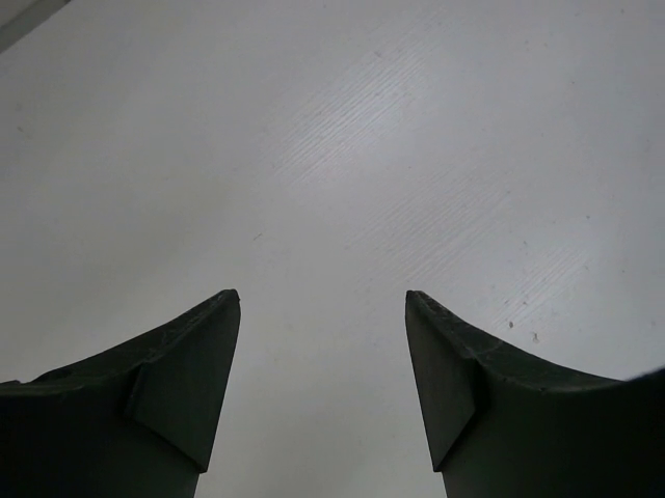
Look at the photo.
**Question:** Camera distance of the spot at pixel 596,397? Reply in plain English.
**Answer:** Looks like 1.7 inches.

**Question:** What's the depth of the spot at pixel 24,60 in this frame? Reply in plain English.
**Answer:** Roughly 14.2 inches from the viewpoint.

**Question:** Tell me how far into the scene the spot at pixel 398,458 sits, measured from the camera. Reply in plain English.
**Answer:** 15.0 inches, roughly.

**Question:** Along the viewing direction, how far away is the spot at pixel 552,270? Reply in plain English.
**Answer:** 15.3 inches.

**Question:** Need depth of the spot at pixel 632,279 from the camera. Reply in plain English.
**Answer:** The camera is 15.4 inches from the spot at pixel 632,279.

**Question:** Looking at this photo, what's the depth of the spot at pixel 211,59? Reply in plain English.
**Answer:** I'd estimate 14.5 inches.

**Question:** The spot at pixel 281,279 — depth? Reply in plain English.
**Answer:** I'd estimate 14.7 inches.

